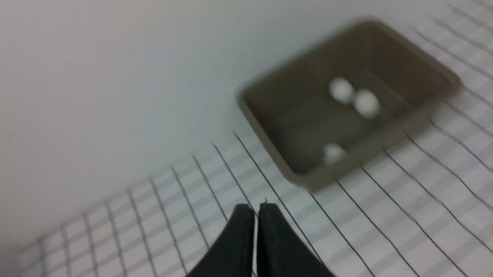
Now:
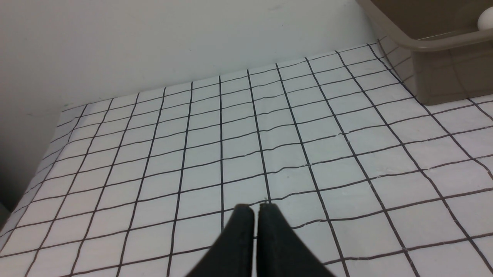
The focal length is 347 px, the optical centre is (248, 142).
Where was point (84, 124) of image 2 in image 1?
[50, 266]
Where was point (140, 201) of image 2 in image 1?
out of view
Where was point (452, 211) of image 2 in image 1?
out of view
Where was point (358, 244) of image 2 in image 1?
out of view
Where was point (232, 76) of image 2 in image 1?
[162, 178]
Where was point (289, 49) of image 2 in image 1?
[202, 144]
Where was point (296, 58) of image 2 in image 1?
[209, 149]
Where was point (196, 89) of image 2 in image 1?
[136, 200]
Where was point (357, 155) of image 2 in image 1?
hidden
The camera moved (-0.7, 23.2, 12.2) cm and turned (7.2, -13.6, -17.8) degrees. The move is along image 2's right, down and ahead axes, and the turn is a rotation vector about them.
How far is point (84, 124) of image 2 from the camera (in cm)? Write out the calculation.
Same point in image 1: (50, 266)
Lens distortion: small
Without the rotation = (50, 266) rotated by (-7.2, 13.6, 17.8) degrees = (110, 249)
Disparity in y = 249 - 124 = 125 px
Pixels from centre = 249 - 142 = 107 px
Depth = (focal length * move down - pixels from centre * move ahead) / disparity = (347 * 23.2 - 107 * 12.2) / 125 = (8050.4 - 1305.4) / 125 = 6745 / 125 = 54.0 cm
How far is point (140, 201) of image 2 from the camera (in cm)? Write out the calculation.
Same point in image 1: out of view, so can't triangulate
Depth by eye: about 37.1 cm
